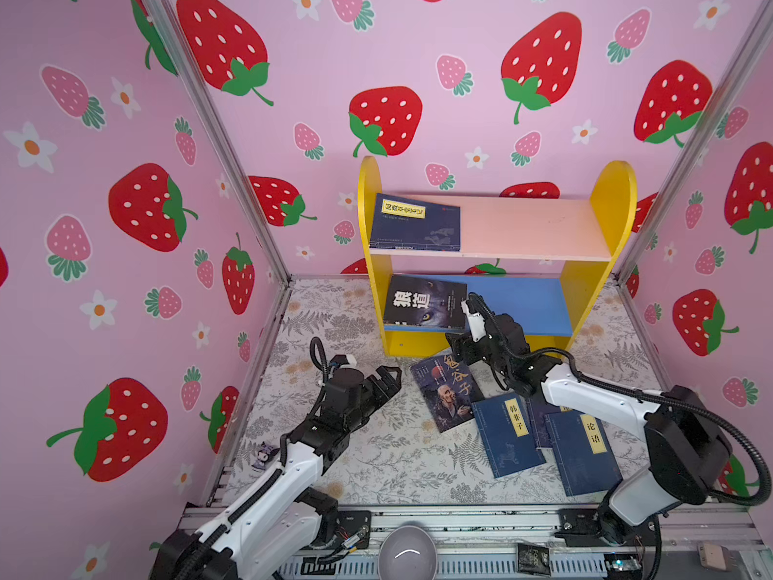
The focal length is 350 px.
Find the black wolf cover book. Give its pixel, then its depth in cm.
(410, 301), 94.1 cm
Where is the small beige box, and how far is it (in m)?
(712, 556), 0.703 m
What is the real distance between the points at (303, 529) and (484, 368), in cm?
58.6
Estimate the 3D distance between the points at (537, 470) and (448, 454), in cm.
21.3
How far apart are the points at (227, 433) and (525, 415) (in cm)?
78.2
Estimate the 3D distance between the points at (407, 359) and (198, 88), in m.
0.815
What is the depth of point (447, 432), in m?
0.887
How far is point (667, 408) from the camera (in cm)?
49.2
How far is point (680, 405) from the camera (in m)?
0.495
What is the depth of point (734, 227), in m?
0.807
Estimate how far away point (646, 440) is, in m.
0.465
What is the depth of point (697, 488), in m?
0.440
